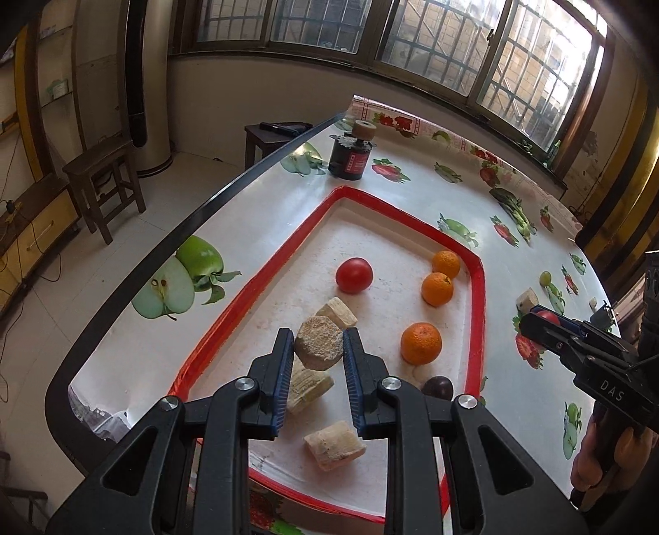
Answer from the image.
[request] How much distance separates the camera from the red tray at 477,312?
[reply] 9.0 in
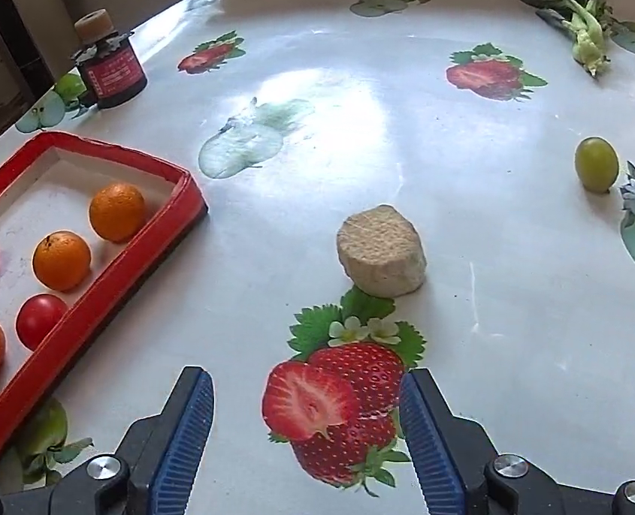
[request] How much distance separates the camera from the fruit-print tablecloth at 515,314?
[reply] 7.3 in
